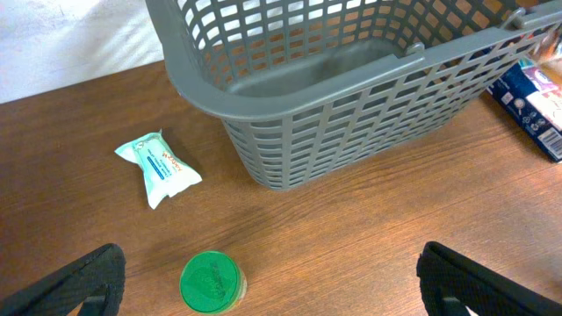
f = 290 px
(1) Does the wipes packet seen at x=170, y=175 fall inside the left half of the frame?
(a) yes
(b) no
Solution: a
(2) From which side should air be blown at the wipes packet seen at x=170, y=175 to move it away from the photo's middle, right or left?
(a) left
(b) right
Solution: b
